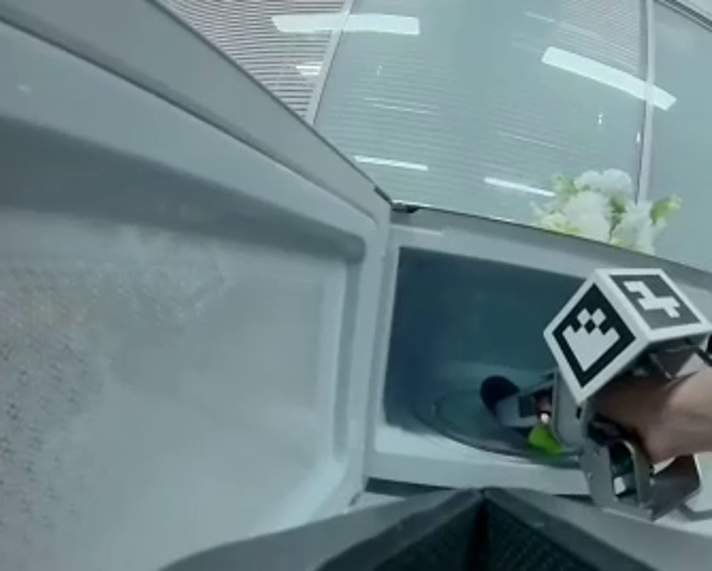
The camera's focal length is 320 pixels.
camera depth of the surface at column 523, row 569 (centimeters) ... 6.0
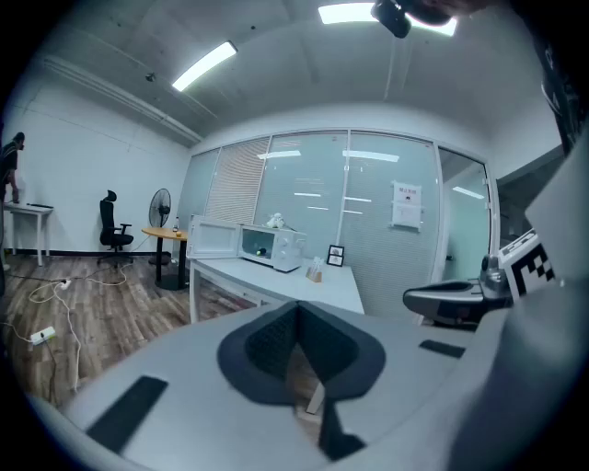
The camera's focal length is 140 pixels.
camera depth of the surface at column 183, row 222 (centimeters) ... 237.9
